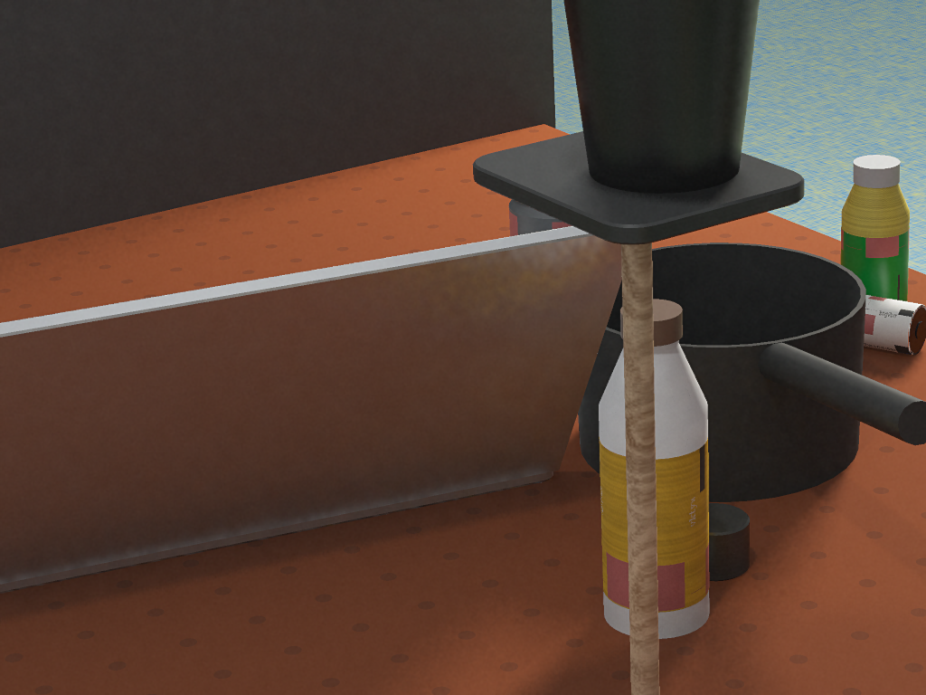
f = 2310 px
Prompt: Which is the closer of the two, the pot seen at [770, 377] or the bottle seen at [877, 228]?
Response: pot

Prompt: How far off is the laptop seen at [293, 401] from the pot seen at [770, 377], in m? Digits only.
Response: 0.3

Prompt: What distance is the laptop seen at [293, 401] from the camera at, in m? Digits only.
Response: 1.2

Prompt: Straight-line distance, the spot at pixel [448, 464] to the bottle seen at [877, 228], in m? Digits only.
Response: 0.4

Prompt: The spot at pixel [554, 442] — depth, in m? Digits only.
Response: 1.3

Prompt: From this vantage point, how far off is the spot at pixel [448, 464], in m? Digits only.
Response: 1.3

Prompt: What is the distance between the camera and the spot at pixel [371, 488], in m? Digits only.
Response: 1.3

Prompt: The spot at pixel [692, 504] closer than 2 m to the lens? Answer yes or no.
Response: yes

